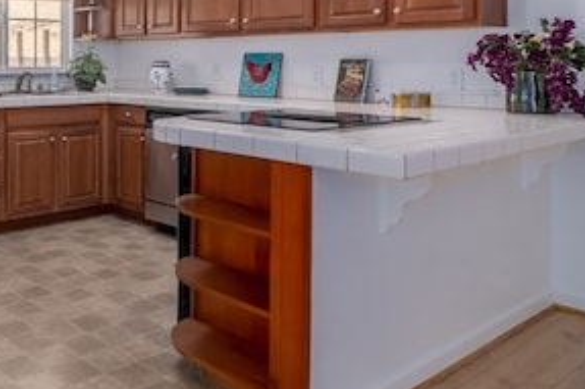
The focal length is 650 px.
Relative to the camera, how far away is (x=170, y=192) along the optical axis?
4.23 m

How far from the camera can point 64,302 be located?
302 cm

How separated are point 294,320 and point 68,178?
2.92m

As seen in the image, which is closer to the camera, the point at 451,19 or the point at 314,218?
the point at 314,218

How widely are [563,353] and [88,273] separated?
220 centimetres

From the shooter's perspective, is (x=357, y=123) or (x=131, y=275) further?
(x=131, y=275)

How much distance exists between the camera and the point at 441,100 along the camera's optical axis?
12.1 feet

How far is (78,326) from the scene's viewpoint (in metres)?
2.76

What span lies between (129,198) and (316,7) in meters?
1.92

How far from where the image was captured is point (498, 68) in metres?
3.17

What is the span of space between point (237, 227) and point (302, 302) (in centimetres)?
31

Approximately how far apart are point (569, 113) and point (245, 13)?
191 cm

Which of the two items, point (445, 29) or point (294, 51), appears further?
point (294, 51)

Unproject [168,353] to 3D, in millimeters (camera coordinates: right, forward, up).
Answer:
(-500, 2611, -623)

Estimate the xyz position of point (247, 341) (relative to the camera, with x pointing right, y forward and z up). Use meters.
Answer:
(-0.17, 2.38, -0.51)

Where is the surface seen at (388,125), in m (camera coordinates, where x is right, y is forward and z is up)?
(0.34, 2.49, 0.26)

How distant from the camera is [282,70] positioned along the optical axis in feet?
14.3

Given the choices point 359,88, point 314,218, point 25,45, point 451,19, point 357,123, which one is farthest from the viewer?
point 25,45

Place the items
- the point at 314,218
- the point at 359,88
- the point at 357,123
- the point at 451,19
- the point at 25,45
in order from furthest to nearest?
the point at 25,45 → the point at 359,88 → the point at 451,19 → the point at 357,123 → the point at 314,218

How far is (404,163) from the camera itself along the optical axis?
172cm

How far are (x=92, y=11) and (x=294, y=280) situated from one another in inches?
150

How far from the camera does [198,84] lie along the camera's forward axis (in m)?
4.89

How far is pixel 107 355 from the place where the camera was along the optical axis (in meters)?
2.53
